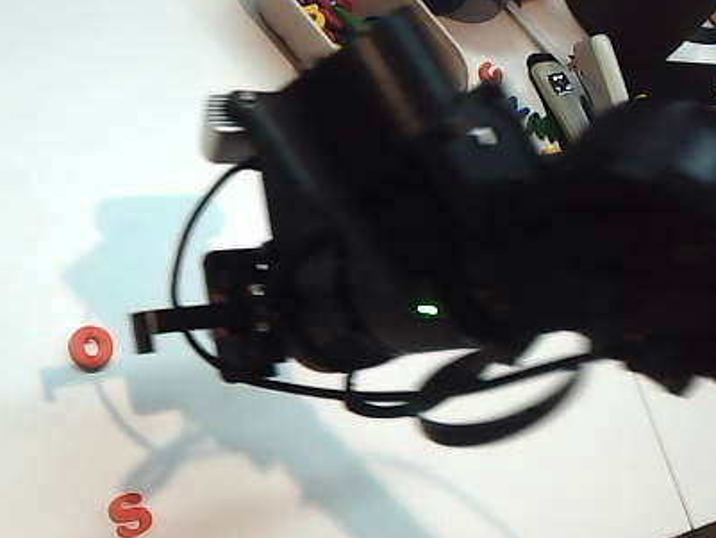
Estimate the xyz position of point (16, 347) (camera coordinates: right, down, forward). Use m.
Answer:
(-0.187, 0.043, 0.437)

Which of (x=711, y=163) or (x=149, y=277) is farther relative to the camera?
(x=149, y=277)

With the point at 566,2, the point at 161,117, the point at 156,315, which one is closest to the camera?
the point at 156,315

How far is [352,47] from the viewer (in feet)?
0.782

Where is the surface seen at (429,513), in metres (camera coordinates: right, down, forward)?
(0.047, 0.161, 0.525)

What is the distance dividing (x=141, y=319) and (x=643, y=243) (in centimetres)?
19.6

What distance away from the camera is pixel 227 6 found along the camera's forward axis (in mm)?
620

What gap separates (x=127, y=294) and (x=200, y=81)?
177mm

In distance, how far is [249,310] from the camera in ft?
1.119

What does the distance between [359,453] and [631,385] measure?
273 millimetres

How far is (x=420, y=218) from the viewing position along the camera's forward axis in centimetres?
24.8

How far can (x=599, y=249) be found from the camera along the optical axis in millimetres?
209

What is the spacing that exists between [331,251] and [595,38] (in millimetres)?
508

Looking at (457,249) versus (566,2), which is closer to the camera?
(457,249)

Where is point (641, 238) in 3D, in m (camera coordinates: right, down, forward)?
(0.069, -0.007, 0.202)

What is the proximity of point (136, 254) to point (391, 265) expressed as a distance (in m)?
0.283

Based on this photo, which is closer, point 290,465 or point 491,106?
point 491,106

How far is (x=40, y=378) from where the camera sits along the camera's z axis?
436mm

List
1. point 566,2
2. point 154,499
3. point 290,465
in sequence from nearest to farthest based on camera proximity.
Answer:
point 154,499
point 290,465
point 566,2

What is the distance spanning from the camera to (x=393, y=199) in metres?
0.248

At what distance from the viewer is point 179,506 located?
17.50 inches

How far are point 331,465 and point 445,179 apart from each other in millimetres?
307

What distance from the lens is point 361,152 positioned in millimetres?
246
